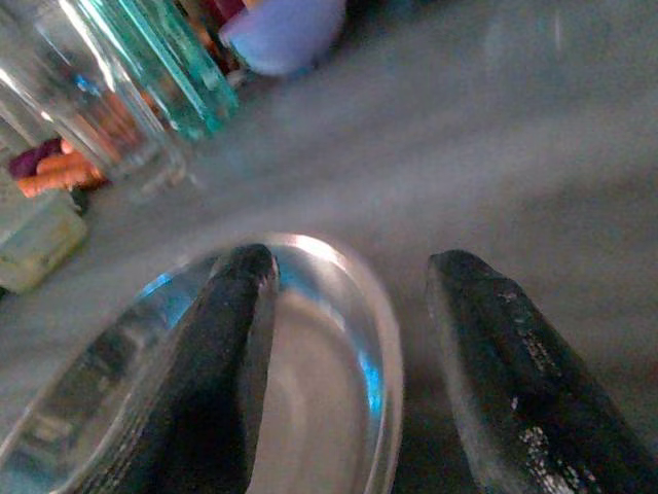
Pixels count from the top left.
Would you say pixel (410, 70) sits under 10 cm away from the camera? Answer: no
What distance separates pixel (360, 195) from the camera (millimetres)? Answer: ~207 mm
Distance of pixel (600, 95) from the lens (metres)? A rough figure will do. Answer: ~0.17 m
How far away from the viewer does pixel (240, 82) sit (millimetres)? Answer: ~440 mm
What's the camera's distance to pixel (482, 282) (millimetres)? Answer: ~78 mm
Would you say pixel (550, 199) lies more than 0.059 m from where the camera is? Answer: yes
